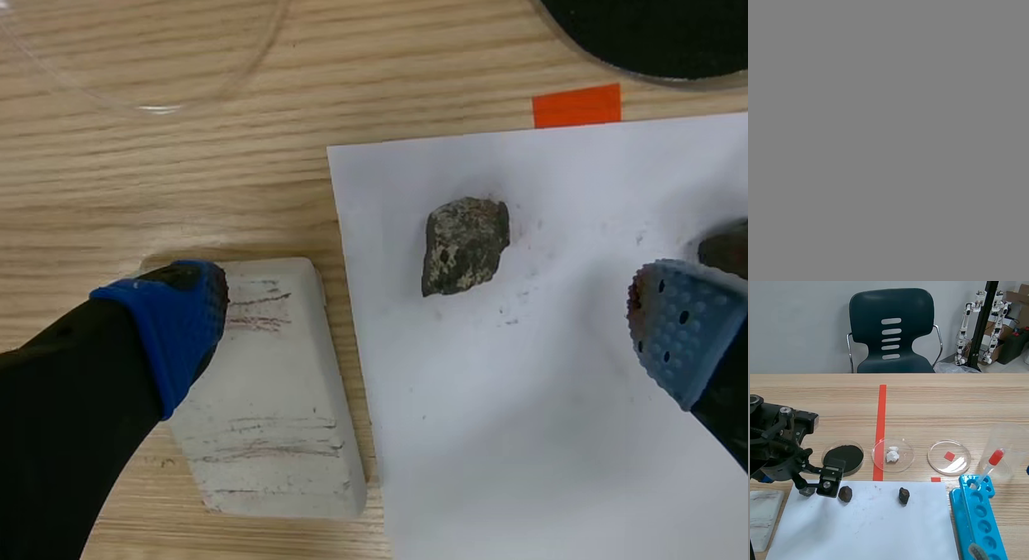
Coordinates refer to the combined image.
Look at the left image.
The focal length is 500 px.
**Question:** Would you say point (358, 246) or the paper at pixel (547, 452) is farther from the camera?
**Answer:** The paper at pixel (547, 452) is the more distant one.

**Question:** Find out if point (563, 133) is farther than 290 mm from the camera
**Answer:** No

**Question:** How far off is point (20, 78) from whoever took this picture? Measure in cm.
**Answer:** 14.0 cm.

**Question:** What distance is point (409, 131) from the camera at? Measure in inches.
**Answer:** Somewhere near 5.1 in.

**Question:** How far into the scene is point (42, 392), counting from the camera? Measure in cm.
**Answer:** Its depth is about 6.6 cm.

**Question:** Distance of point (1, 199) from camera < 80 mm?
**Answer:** No

